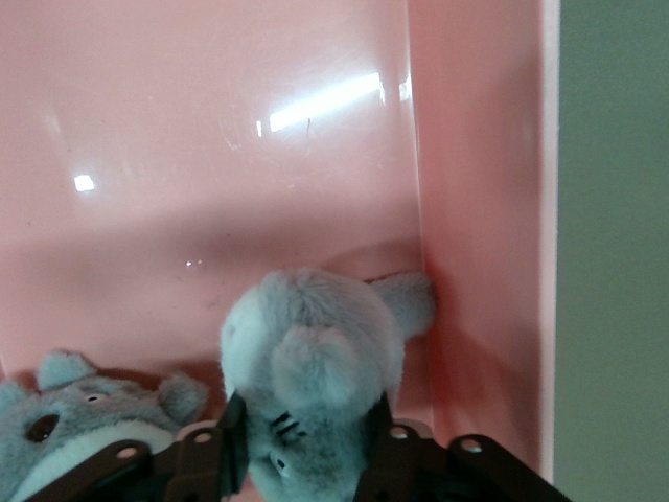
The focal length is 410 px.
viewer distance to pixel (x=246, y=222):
19 centimeters
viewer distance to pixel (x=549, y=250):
10 centimeters
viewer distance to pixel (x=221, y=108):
18 centimeters
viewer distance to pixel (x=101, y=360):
20 centimeters
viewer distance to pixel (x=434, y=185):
17 centimeters
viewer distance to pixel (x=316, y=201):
19 centimeters
